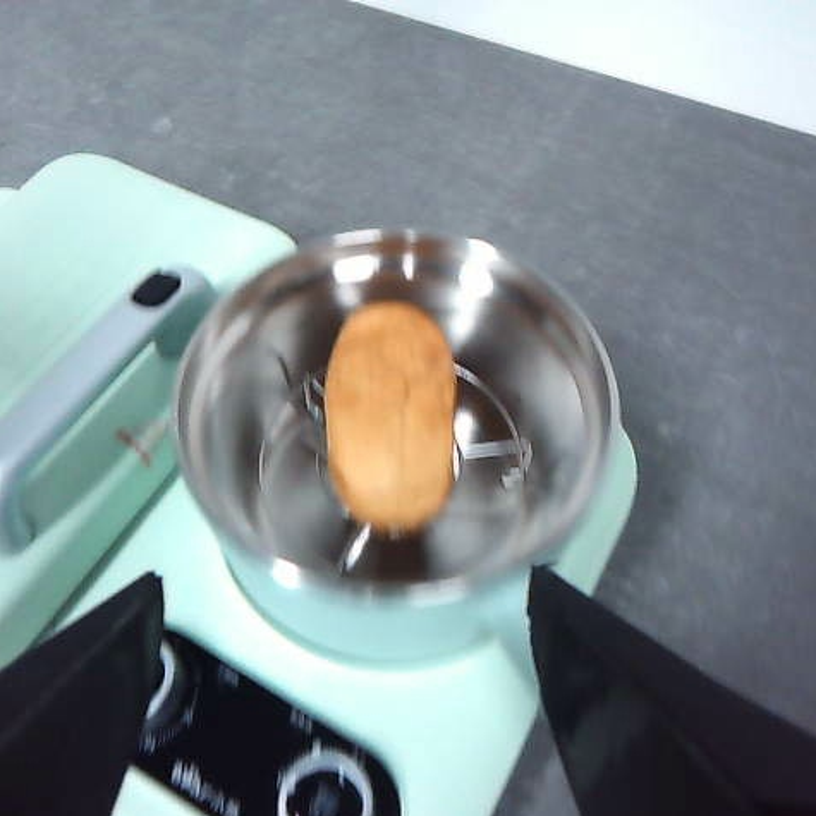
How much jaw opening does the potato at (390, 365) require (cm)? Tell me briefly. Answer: The real width of the potato at (390, 365) is roughly 4.6cm.
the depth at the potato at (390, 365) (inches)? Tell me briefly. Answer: The potato at (390, 365) lies at roughly 11.3in from the camera.
